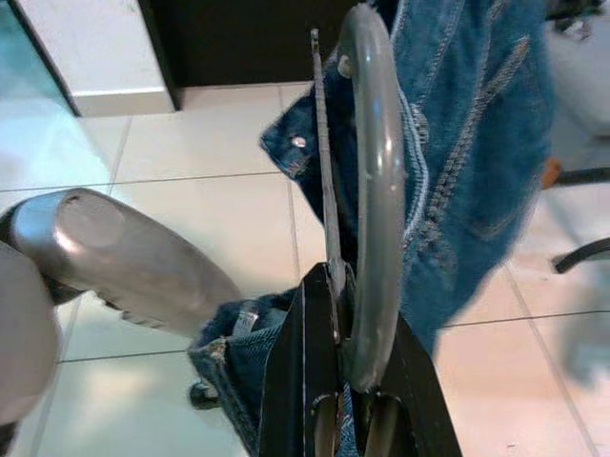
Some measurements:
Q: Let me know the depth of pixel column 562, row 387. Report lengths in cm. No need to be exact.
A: It's roughly 82 centimeters from the lens.
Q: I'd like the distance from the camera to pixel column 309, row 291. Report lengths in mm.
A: The depth is 85 millimeters.
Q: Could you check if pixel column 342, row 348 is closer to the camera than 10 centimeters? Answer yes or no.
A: Yes
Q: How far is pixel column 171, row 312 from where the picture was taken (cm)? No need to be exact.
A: Around 39 centimeters.
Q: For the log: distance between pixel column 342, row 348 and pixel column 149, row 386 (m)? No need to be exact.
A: Roughly 0.89 meters in a straight line.
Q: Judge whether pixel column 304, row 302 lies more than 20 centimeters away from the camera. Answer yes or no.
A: No
